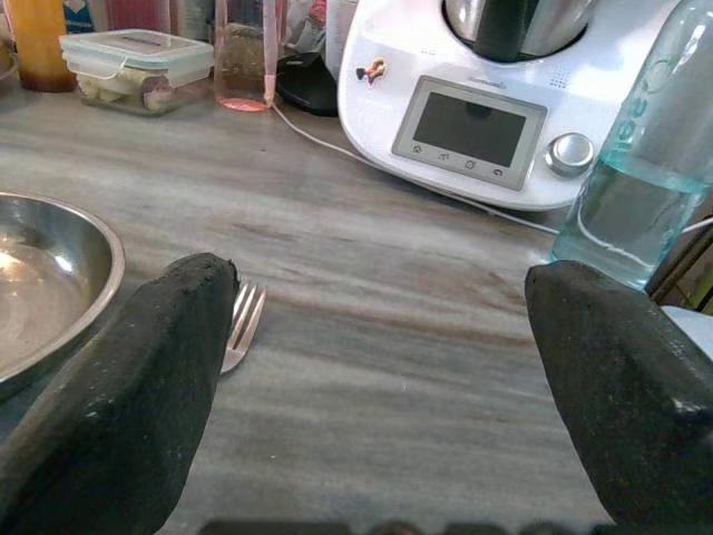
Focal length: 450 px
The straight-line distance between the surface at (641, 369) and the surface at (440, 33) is 0.44 meters.
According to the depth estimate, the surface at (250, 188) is 0.37 meters from the camera.
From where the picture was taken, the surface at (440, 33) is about 0.43 meters away.
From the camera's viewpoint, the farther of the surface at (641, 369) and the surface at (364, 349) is the surface at (364, 349).
